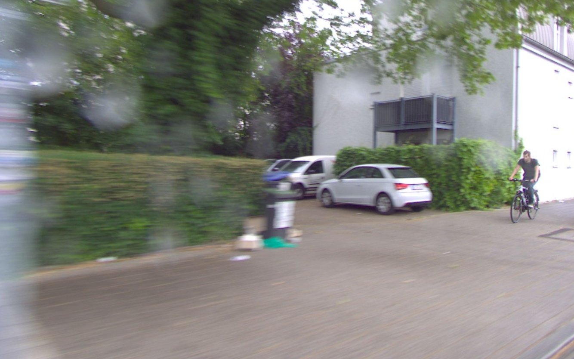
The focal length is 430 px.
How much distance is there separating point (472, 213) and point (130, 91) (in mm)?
9183

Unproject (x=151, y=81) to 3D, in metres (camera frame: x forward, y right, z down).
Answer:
(7.57, -2.38, -1.66)

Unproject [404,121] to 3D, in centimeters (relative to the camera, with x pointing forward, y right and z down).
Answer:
(1620, 452, -215)

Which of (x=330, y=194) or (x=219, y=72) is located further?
(x=330, y=194)

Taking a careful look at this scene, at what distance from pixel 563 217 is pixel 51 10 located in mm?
12631

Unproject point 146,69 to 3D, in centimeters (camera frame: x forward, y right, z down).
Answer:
(743, -242, -183)

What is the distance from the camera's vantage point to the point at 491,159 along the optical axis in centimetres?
1278

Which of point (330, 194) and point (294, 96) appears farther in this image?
point (294, 96)

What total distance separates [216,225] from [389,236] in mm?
3383

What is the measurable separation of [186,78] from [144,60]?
2.41 ft

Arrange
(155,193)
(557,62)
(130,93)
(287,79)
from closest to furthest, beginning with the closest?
(155,193), (130,93), (557,62), (287,79)

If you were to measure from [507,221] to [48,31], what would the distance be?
34.8ft

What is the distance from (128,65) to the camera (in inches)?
315

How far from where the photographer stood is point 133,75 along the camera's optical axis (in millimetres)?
7821

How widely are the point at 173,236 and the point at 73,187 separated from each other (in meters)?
1.62

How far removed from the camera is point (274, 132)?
23.5 m

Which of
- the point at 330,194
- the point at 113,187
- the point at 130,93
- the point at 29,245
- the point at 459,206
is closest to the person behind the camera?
the point at 29,245

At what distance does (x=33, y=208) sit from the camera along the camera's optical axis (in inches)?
213

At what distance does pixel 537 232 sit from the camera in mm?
8974

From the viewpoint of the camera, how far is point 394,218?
433 inches

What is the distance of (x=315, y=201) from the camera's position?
15.7m

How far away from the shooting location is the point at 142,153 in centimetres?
659
